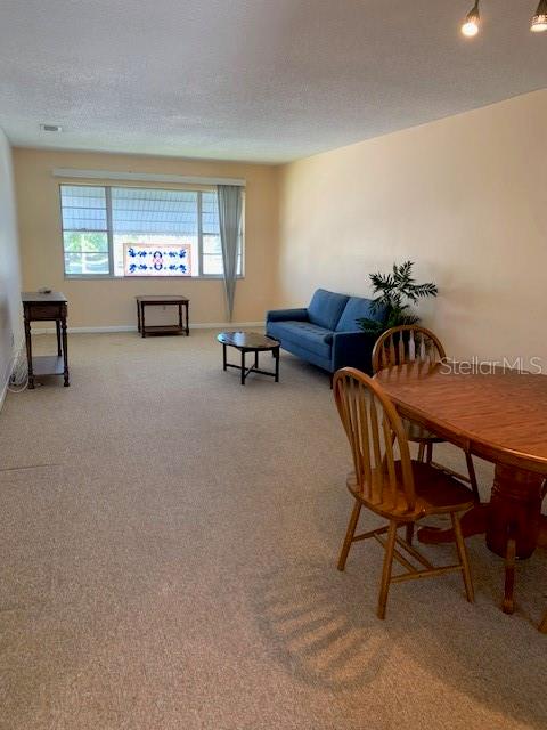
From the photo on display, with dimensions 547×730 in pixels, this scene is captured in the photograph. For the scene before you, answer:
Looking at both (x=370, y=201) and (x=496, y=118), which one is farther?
(x=370, y=201)

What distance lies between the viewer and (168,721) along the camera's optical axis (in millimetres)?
1443

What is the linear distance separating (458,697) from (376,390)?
981mm

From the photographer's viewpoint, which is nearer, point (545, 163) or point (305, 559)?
point (305, 559)

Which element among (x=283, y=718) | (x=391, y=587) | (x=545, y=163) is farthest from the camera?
(x=545, y=163)

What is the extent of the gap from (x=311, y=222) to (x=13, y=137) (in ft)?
12.5

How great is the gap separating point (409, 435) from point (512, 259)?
2.07 metres

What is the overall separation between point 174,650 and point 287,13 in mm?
2750

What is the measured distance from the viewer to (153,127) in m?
5.01

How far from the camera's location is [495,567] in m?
2.20

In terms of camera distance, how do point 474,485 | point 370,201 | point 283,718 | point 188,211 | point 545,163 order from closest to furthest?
point 283,718 < point 474,485 < point 545,163 < point 370,201 < point 188,211

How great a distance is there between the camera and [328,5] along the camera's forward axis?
228cm

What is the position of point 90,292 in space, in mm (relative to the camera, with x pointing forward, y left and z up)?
(7402, 2711, 1073)

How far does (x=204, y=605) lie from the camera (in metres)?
1.92

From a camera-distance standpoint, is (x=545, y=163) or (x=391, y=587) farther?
(x=545, y=163)

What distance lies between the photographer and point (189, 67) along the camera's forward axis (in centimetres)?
318

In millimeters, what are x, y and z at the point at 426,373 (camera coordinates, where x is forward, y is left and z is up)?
(2541, -780, -43)

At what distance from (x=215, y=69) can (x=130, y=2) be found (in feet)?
3.08

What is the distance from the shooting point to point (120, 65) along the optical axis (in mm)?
3180

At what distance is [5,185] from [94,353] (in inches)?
81.4

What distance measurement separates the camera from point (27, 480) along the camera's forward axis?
113 inches

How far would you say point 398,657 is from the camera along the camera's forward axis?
1696mm

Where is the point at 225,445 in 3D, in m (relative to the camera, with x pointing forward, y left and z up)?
(3.47, 0.34, -0.56)
